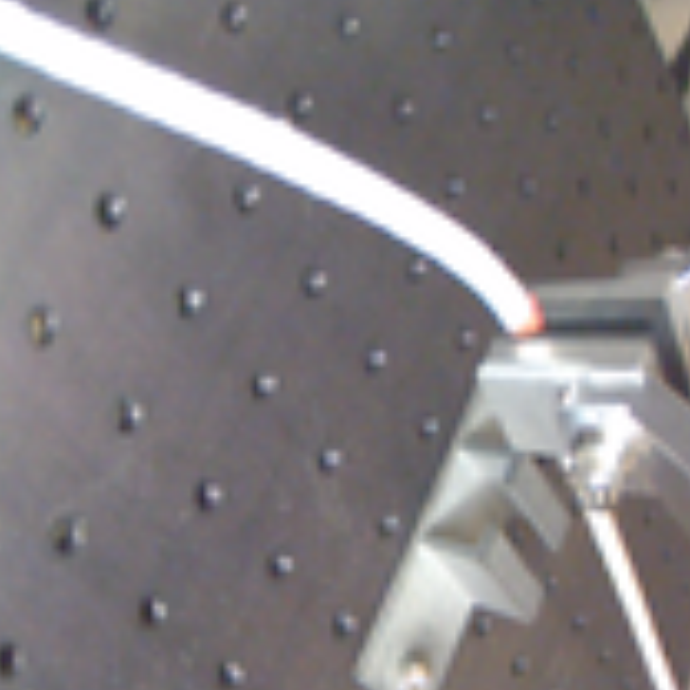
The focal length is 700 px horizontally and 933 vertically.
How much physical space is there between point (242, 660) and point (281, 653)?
0.45 inches

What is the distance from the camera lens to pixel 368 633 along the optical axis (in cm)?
18.8

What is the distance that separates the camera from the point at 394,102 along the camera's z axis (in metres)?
0.198

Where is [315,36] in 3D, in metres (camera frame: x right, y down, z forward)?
(-0.008, -0.061, 0.178)

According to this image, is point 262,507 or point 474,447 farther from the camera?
point 474,447

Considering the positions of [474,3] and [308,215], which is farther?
[474,3]

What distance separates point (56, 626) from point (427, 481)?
10.8 cm

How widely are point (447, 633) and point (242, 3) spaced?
146 millimetres

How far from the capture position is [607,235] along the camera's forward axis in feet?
0.836

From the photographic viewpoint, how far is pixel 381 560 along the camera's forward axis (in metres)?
0.191

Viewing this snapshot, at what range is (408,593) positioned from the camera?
0.193 metres

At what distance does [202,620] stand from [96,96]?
0.309ft

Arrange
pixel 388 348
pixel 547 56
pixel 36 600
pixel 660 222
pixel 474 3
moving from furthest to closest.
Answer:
1. pixel 660 222
2. pixel 547 56
3. pixel 474 3
4. pixel 388 348
5. pixel 36 600

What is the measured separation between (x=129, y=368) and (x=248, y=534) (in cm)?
4.3

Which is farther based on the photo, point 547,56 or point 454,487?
point 547,56

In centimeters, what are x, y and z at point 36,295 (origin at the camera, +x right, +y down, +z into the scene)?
(-6.5, -0.8, 13.8)

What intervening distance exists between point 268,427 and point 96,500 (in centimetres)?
4.5

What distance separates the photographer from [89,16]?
0.148 metres

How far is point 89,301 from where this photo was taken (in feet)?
0.475

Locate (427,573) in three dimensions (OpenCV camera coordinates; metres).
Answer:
(0.024, 0.050, 0.197)

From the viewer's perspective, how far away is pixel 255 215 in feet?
0.552

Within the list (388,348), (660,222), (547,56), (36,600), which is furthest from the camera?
(660,222)

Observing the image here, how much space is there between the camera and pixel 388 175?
0.192 m
